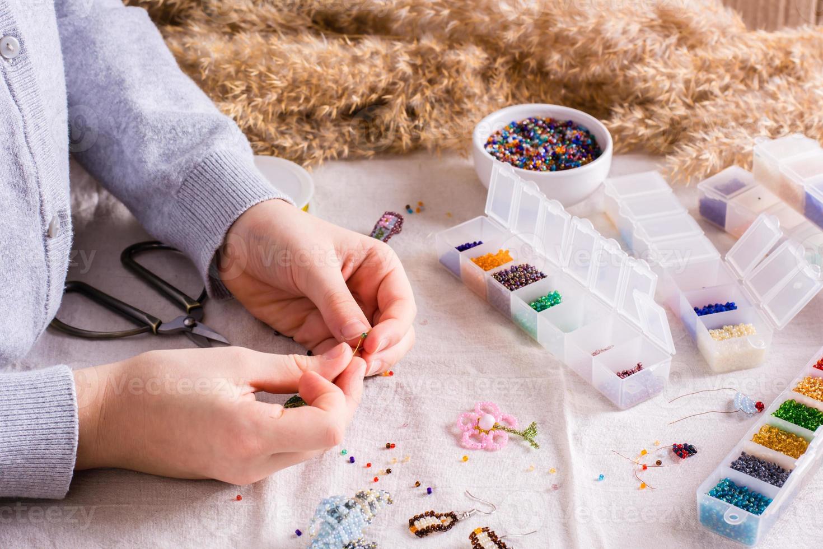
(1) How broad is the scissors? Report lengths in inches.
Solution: 2.0
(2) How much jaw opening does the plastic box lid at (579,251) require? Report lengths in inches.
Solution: 1.1
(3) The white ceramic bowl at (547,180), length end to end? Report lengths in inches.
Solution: 3.3
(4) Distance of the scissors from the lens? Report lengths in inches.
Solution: 24.5
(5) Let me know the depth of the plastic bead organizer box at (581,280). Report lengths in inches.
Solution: 25.0
